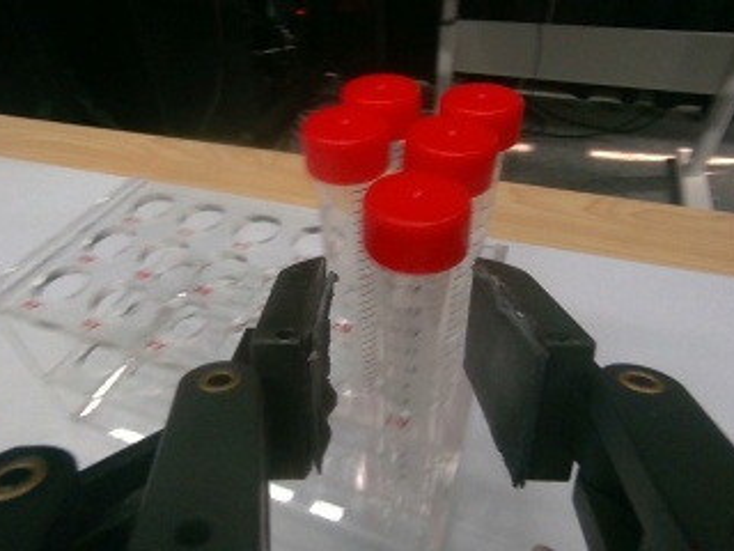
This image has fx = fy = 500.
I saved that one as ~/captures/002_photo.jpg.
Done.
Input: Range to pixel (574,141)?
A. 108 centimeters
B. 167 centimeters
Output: B
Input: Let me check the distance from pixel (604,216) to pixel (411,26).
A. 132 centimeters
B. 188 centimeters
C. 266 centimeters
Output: B
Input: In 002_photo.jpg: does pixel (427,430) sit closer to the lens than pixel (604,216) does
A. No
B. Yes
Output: B
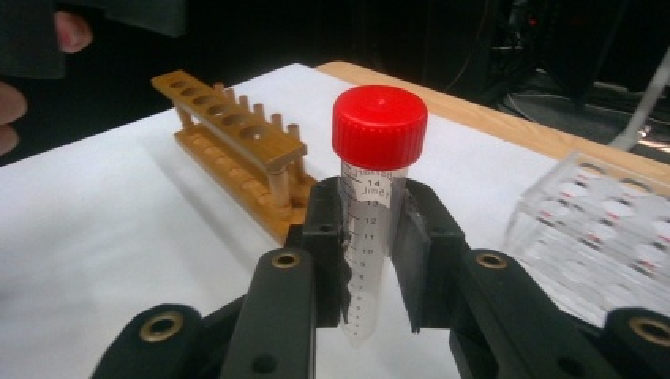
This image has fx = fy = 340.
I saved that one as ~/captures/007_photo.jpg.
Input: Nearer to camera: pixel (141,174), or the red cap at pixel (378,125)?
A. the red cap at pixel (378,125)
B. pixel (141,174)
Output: A
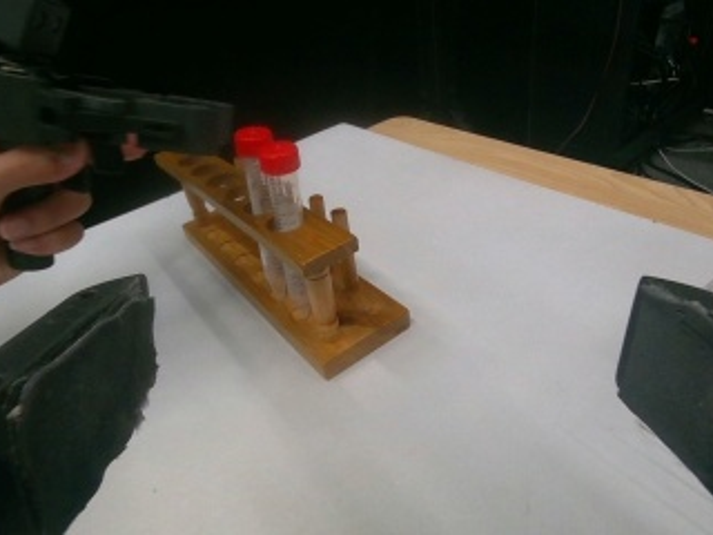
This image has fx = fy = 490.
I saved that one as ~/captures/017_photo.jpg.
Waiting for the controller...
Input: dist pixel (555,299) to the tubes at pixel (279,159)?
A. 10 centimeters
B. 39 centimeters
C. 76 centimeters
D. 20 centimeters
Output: D
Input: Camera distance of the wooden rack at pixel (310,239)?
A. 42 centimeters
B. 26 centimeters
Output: B
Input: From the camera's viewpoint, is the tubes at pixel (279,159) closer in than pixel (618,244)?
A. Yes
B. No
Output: A
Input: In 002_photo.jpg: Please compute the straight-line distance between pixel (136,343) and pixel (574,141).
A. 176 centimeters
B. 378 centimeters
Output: A
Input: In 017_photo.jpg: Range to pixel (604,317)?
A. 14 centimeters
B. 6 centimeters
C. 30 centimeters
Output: C
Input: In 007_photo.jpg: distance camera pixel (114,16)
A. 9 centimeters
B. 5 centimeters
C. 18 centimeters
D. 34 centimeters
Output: C
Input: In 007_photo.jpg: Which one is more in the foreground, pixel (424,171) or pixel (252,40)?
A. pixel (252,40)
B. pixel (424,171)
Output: B
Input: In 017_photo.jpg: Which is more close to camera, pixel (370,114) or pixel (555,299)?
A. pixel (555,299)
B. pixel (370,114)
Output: A
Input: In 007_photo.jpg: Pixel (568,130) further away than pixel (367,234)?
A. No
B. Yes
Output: B
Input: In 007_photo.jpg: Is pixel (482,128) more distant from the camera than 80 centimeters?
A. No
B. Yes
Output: A
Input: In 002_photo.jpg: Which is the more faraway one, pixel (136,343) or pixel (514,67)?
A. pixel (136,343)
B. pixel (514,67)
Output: B
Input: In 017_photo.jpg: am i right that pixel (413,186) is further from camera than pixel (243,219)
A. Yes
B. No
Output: A
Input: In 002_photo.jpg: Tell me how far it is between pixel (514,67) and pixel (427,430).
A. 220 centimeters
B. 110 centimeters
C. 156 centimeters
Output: C
